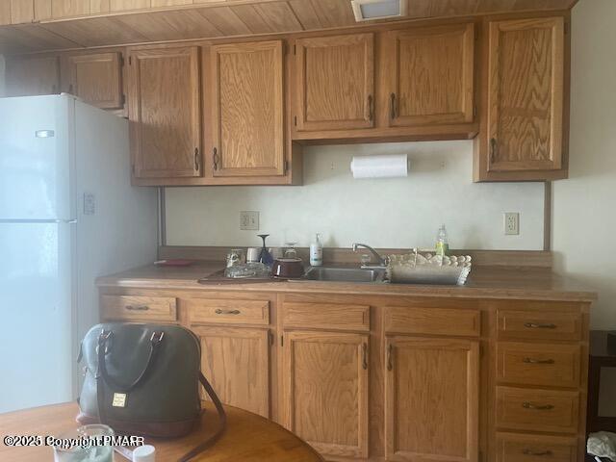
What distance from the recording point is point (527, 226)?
7.60 feet

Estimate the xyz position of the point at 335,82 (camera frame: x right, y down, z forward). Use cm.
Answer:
(14, -73, 217)

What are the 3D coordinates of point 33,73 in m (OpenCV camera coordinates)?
(-1.53, -0.88, 2.45)

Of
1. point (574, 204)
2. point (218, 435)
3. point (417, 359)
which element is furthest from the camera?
point (574, 204)

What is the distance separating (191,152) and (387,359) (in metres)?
1.44

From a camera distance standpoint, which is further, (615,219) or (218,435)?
(615,219)

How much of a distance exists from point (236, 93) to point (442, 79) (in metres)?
1.03

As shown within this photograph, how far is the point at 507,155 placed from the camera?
2043 mm

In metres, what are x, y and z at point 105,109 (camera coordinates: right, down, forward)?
(-1.11, -0.67, 2.41)

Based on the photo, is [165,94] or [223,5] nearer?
[223,5]

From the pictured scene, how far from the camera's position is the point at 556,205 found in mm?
2264

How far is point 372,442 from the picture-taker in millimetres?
1968

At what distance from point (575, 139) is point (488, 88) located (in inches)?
22.1

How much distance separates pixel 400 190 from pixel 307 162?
55cm

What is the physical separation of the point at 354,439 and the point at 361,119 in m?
1.49

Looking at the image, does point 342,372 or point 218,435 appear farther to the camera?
point 342,372

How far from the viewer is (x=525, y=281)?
77.5 inches

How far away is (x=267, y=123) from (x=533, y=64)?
128 centimetres

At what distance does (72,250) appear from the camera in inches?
78.5

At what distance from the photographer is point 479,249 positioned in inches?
93.0

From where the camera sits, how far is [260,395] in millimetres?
2053

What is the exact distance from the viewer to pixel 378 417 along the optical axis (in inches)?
77.0

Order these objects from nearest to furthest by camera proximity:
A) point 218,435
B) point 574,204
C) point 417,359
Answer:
point 218,435
point 417,359
point 574,204
